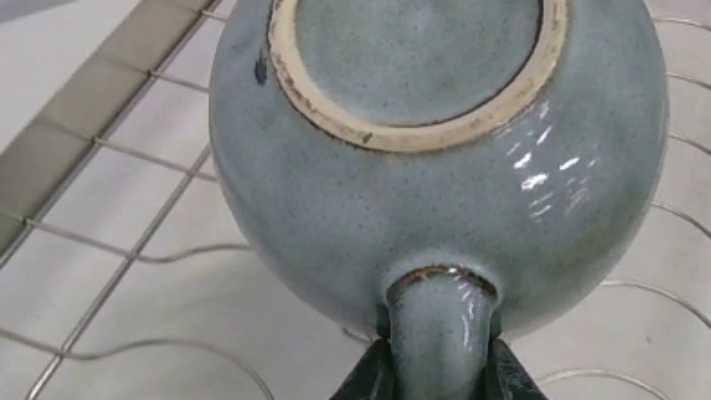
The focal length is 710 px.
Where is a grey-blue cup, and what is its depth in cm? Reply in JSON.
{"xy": [440, 74], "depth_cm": 11.9}
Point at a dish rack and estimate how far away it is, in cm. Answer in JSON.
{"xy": [89, 300], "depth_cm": 26.5}
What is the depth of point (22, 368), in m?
0.249
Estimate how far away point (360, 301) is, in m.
0.127
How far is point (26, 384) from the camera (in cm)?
24.6
